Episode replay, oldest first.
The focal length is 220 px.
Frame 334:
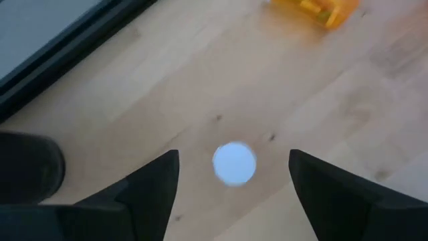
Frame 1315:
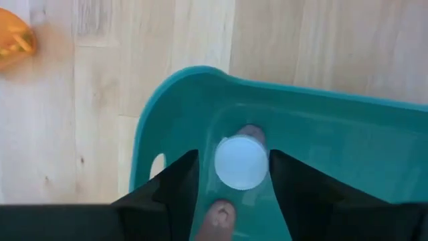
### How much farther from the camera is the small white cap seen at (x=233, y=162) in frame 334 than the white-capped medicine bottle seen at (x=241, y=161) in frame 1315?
31 mm

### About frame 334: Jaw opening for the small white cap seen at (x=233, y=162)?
27 mm

